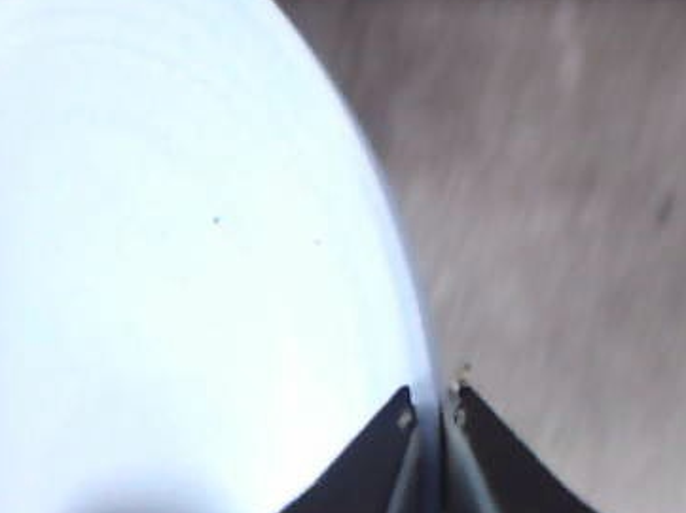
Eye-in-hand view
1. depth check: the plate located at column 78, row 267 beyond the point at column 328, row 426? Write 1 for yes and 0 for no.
1
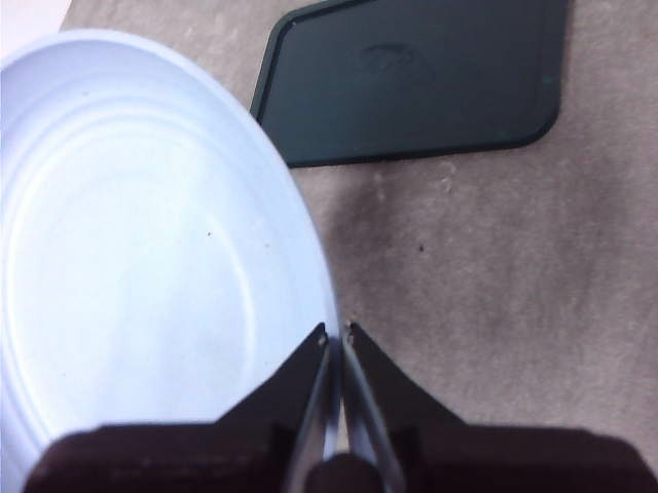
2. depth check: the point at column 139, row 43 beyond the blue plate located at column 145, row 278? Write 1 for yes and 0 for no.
0
